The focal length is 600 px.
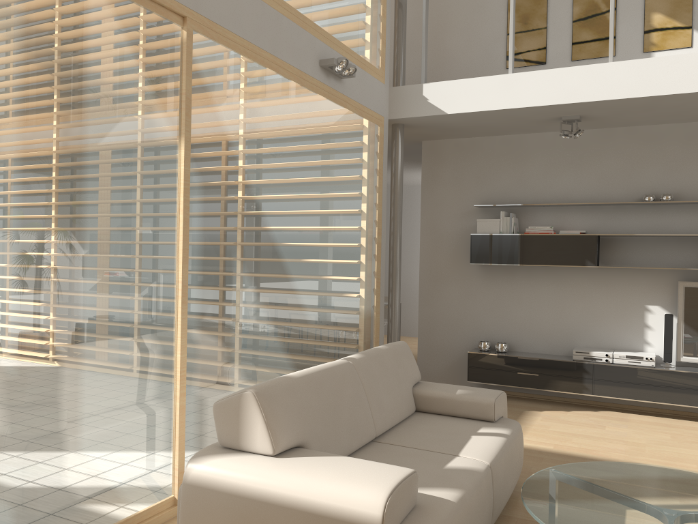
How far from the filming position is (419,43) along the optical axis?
6.72 meters

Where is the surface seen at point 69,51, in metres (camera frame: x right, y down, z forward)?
(-1.20, -0.90, 2.59)

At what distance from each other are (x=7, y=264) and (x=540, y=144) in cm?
514

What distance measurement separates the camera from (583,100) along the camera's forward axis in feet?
16.2

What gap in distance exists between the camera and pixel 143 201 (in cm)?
299

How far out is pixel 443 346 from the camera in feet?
21.6

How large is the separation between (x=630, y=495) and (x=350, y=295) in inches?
110

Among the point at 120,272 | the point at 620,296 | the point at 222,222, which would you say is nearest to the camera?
the point at 120,272

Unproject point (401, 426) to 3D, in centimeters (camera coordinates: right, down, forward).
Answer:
(30, 95, 348)

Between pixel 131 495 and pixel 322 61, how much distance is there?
124 inches

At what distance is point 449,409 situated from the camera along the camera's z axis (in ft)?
12.2

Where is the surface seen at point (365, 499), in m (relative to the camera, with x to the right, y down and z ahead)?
(0.06, 0.84, 2.13)

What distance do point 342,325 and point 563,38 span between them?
12.1 feet

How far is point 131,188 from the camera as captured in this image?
292 cm

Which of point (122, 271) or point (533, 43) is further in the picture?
point (533, 43)

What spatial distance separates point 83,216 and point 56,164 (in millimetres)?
255

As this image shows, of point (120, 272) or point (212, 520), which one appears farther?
point (120, 272)

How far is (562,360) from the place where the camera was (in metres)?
5.76

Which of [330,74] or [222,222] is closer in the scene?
[222,222]

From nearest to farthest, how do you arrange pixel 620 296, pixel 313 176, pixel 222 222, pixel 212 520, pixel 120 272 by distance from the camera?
pixel 212 520
pixel 120 272
pixel 222 222
pixel 313 176
pixel 620 296

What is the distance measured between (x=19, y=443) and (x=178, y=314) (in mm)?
1004

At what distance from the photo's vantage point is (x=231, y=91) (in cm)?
356

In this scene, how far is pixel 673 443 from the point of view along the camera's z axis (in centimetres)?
470
